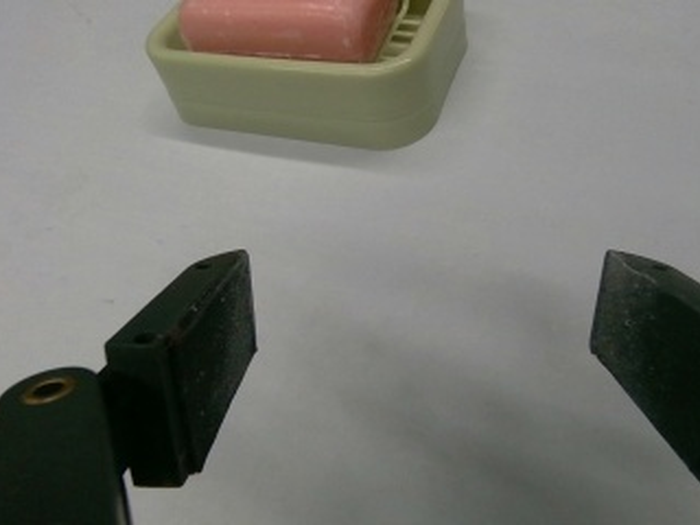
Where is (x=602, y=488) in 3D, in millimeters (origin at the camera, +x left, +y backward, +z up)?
(-60, -109, -54)

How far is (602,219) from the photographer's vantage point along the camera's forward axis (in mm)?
148

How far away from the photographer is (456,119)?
0.611 feet

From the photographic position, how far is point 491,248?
151 mm

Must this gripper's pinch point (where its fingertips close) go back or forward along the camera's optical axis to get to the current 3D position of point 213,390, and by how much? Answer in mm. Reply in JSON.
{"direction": "back", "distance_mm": 31}

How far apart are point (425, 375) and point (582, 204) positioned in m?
0.08

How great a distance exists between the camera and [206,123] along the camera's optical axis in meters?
0.21

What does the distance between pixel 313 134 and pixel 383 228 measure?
2.14 inches

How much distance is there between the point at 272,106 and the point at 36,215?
4.29 inches

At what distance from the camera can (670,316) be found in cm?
7.4

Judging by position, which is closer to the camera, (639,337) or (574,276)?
(639,337)

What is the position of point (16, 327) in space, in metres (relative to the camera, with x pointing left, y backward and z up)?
(0.116, -0.174, -0.023)

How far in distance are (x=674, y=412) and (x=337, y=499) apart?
8.1 centimetres

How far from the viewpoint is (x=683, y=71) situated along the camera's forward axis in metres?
0.18

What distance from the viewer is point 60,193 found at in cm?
21.0

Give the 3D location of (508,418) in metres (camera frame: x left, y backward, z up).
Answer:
(-0.042, -0.122, -0.041)

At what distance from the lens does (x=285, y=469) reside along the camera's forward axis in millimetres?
128

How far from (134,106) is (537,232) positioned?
0.643 ft

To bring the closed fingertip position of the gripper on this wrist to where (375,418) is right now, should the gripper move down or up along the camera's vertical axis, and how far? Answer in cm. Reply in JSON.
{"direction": "down", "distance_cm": 3.6}

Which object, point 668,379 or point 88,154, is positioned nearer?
point 668,379

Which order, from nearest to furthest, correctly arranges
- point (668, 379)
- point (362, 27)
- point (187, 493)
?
point (668, 379)
point (187, 493)
point (362, 27)

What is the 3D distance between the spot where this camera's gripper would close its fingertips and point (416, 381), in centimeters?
3.4

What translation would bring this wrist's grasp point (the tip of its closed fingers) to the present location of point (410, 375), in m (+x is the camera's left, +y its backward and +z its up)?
(0.000, -0.023, -0.026)

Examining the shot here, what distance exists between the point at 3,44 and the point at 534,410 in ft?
1.16

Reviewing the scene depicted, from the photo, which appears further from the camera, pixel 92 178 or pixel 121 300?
pixel 92 178

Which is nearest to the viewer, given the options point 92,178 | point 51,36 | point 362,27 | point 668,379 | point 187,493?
point 668,379

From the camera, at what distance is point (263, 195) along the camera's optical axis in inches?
7.27
